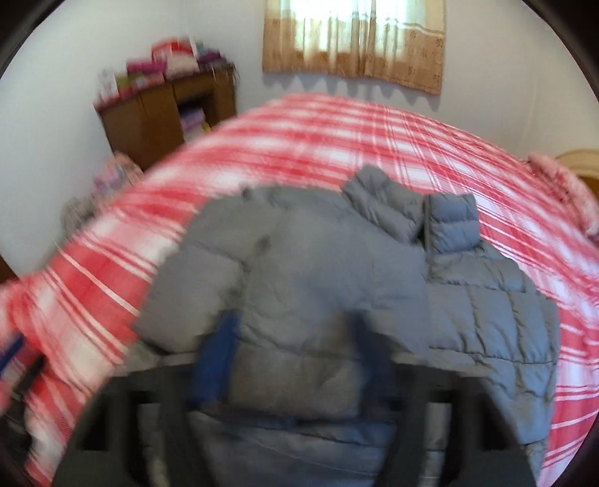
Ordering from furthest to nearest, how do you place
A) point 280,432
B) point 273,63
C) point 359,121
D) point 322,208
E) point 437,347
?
point 273,63 > point 359,121 > point 322,208 > point 437,347 > point 280,432

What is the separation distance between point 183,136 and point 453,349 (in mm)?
1882

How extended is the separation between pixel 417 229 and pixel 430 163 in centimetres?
30.3

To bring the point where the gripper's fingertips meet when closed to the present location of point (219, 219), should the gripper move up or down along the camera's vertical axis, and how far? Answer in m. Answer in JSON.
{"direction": "up", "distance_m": 0.071}

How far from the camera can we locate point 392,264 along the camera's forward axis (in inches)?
7.61

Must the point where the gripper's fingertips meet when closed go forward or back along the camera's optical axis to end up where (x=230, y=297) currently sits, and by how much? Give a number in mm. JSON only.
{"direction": "forward", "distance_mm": 25}

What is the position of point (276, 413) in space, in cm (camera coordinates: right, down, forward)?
(-0.9, 8.5, 10.2)

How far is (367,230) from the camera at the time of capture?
220mm

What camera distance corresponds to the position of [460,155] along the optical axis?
484 mm

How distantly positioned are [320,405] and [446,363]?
110mm

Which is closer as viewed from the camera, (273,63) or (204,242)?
(204,242)

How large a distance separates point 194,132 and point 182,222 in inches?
67.20

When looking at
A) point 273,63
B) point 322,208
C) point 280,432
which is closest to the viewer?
point 280,432

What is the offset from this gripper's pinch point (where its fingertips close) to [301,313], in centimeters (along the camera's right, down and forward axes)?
(0.4, 0.0, 1.1)

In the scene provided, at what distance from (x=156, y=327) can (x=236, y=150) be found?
0.383m

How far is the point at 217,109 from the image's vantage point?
1590 millimetres

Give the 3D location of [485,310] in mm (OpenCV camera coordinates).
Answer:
(188, 54, 161)

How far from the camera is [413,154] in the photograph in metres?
0.432

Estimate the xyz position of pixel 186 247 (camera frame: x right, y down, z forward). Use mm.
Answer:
(-94, -7, 187)

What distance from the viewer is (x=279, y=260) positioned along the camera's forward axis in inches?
6.35

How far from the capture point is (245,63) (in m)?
1.483

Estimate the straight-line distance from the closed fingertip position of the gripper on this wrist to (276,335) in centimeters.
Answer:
1.5

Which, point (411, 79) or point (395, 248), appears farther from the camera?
point (411, 79)

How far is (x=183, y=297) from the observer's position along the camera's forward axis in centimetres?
15.0

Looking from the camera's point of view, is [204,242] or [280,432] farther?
[204,242]

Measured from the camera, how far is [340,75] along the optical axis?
135.3 centimetres
